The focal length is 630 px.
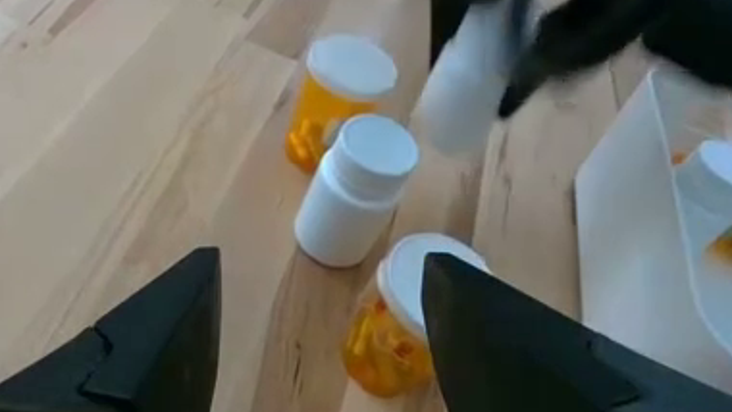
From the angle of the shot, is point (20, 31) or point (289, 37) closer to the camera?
point (20, 31)

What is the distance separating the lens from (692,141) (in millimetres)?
406

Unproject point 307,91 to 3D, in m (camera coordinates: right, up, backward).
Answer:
(-0.030, 0.058, -0.314)

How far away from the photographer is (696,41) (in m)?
0.223

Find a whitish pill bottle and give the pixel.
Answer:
(463, 76)

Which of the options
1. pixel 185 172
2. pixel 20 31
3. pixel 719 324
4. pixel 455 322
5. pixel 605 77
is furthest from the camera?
pixel 605 77

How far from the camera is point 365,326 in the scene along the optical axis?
260 mm

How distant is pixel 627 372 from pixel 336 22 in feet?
1.334

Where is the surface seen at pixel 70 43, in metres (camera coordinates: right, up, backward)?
(-0.174, 0.096, -0.342)

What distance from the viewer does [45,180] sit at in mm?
282

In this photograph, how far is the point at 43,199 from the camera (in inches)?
10.82

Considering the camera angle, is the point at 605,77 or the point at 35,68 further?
the point at 605,77

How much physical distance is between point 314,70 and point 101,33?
15.2 centimetres

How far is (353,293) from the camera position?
304 mm

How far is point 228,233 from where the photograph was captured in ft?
0.984

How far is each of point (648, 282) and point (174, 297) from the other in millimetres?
260

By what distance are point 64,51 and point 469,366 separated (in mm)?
330

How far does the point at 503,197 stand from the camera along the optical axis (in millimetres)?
384
